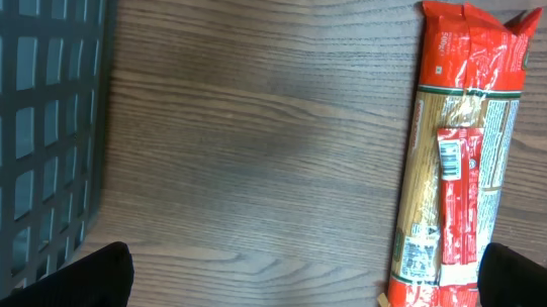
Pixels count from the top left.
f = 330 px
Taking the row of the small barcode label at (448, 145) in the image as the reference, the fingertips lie below it.
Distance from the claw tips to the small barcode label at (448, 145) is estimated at 202 millimeters.
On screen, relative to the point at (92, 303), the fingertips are higher.
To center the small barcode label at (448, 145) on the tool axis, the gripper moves 116 millimeters to the right and 41 millimeters down.
